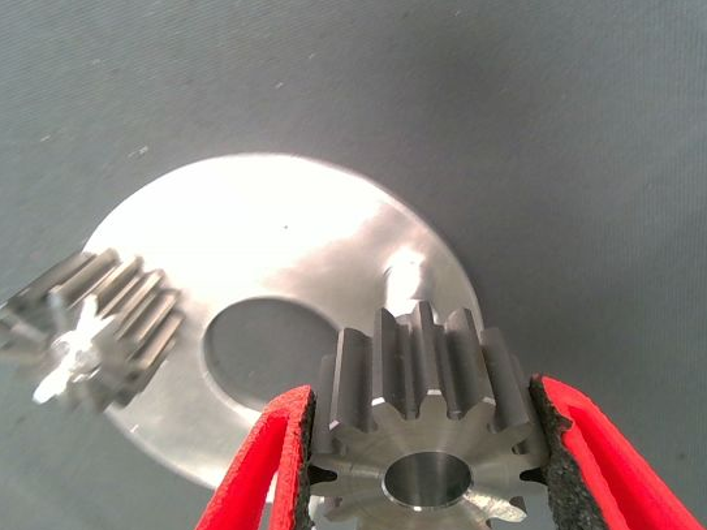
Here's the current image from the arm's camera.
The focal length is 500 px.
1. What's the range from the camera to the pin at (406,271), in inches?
Looks like 5.9 in.
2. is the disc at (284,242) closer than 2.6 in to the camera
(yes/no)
No.
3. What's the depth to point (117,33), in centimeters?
Close to 13.5 cm.
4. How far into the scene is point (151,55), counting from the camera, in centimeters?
Close to 13.6 cm.
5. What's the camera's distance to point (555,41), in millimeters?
Close to 128 mm.
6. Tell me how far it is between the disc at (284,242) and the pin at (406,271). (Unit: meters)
0.037 m or so.
